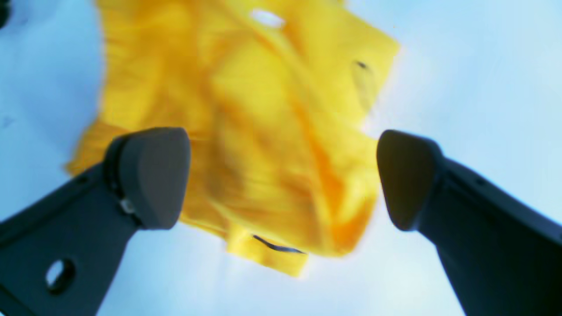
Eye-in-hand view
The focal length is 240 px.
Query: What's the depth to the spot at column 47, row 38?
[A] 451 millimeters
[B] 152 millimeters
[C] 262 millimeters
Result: [C]
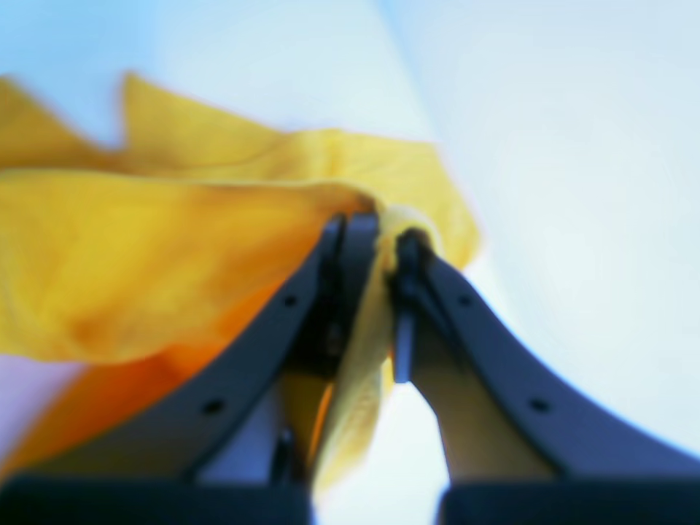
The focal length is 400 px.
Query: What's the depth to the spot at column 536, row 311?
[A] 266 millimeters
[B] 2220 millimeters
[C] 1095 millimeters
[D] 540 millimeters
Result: [D]
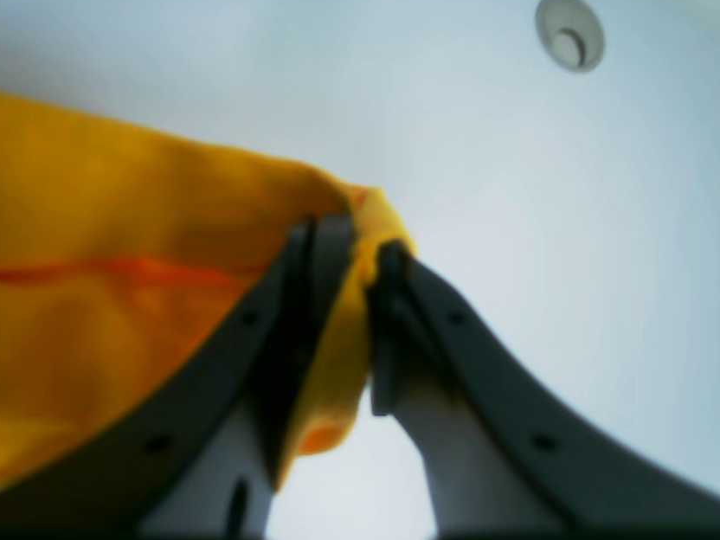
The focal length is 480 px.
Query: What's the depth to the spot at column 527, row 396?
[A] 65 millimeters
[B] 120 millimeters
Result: [A]
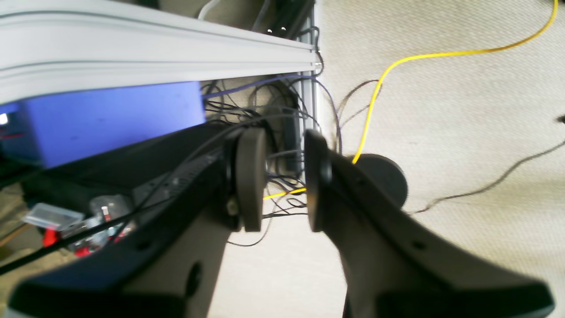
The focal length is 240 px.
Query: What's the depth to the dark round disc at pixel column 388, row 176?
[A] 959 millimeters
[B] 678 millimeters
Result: [B]
